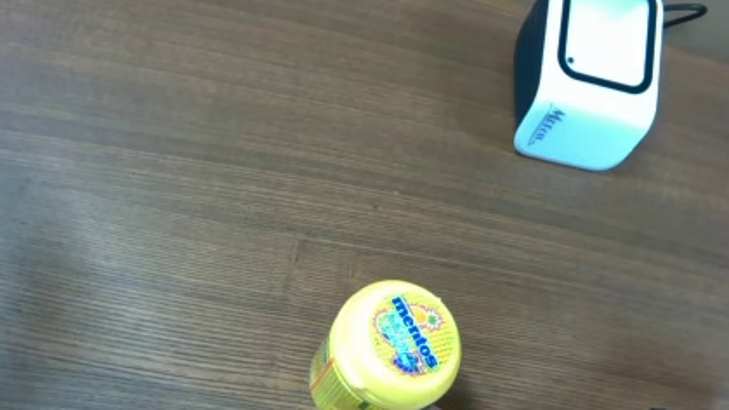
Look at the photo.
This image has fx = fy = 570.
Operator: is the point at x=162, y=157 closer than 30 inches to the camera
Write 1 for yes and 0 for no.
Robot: 1
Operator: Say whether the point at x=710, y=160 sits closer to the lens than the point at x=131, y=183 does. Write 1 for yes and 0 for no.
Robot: 0
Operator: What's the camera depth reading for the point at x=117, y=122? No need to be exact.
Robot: 14 inches
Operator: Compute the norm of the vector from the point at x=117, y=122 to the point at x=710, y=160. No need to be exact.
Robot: 18 inches
